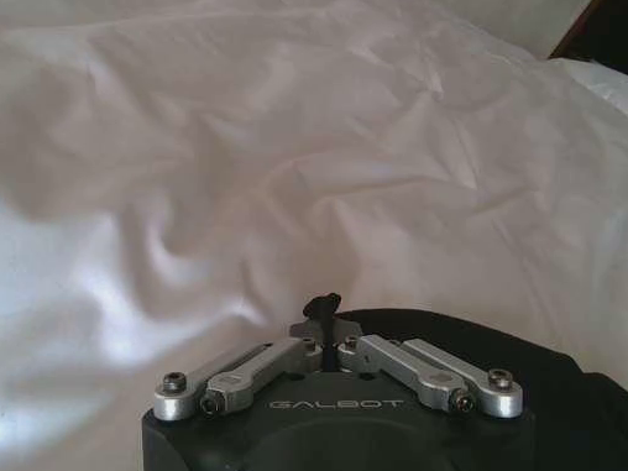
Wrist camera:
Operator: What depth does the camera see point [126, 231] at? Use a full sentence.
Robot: Relative to the camera, point [126, 231] sits at a depth of 19.9 cm.
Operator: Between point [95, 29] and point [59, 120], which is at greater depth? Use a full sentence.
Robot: Of the pair point [95, 29] and point [59, 120], the one farther out is point [95, 29].
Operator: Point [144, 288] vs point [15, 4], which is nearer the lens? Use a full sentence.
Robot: Comparing how far point [144, 288] and point [15, 4] are from the camera, the nearer is point [144, 288].
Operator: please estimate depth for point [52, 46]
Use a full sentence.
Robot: Point [52, 46] sits 26.9 cm from the camera.
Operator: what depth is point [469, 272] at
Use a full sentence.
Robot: In this image, the depth of point [469, 272] is roughly 30.4 cm.
